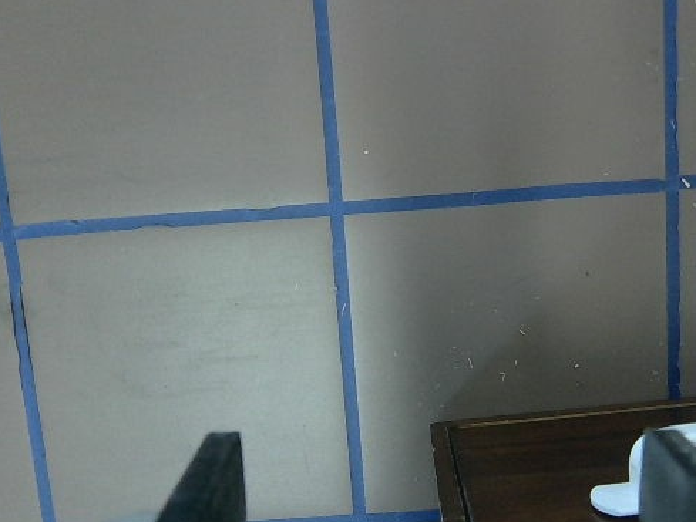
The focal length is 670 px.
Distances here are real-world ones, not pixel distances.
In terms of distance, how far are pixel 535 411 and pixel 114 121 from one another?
14.59 inches

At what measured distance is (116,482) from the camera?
51.7 cm

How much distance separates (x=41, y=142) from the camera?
0.49 m

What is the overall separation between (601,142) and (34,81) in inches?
15.85

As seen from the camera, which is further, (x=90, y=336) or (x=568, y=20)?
(x=90, y=336)

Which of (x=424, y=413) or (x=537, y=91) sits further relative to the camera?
(x=424, y=413)

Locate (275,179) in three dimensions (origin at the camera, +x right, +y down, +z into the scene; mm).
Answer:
(-52, -58, 483)

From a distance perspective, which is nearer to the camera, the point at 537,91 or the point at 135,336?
the point at 537,91

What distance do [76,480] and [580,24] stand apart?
49.9 cm

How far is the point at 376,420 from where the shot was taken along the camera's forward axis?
0.49 metres

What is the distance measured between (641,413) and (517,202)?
0.572 ft

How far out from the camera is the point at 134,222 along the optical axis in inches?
19.45

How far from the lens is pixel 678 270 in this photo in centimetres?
46.6

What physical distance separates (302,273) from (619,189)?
0.773 ft

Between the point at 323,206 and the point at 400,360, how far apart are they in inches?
4.96

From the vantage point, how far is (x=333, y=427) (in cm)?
49.9

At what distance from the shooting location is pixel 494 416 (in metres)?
0.48

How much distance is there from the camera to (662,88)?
0.45m

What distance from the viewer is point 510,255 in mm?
474

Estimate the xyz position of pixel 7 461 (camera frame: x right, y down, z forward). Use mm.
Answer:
(-259, 153, 521)

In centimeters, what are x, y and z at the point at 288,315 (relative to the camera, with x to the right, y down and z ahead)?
(-4.4, 4.0, 49.2)
